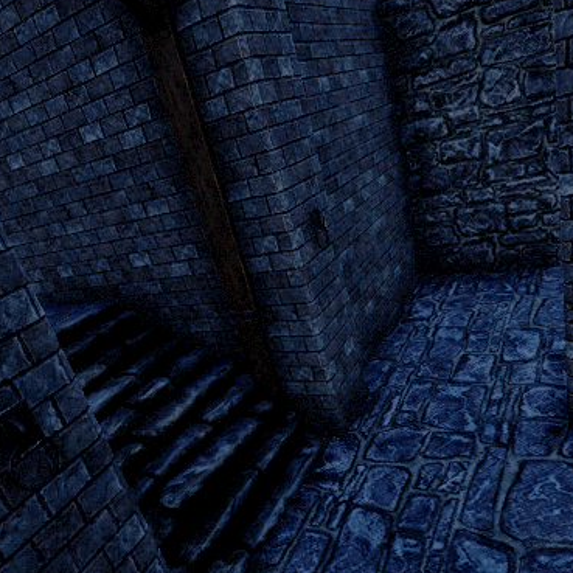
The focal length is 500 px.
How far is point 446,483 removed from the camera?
14.8 ft

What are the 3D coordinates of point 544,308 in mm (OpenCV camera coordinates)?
(3744, 365, 7385)

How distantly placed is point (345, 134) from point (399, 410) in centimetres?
370

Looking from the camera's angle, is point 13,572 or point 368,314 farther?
point 368,314

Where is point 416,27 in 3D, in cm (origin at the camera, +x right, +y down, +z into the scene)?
(202, -398, 846)

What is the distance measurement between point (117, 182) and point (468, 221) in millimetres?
6098

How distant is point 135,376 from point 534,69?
285 inches

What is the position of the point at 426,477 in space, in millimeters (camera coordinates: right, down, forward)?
(1346, 1859, 4641)

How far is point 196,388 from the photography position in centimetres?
568

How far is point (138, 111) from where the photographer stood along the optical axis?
5.39 meters

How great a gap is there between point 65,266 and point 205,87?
11.6ft

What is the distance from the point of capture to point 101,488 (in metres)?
2.70

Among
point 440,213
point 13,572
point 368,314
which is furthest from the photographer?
point 440,213

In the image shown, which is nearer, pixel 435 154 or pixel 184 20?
pixel 184 20

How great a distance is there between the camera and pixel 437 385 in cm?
613

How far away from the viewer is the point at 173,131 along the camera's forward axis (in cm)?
497

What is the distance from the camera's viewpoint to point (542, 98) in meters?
8.04

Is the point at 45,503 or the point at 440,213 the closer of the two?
the point at 45,503

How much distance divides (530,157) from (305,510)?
22.0 feet

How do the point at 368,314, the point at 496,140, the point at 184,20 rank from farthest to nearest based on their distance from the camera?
1. the point at 496,140
2. the point at 368,314
3. the point at 184,20

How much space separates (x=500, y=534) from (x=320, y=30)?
587 centimetres

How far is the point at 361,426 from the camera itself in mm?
5700

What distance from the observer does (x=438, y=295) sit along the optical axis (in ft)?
29.0
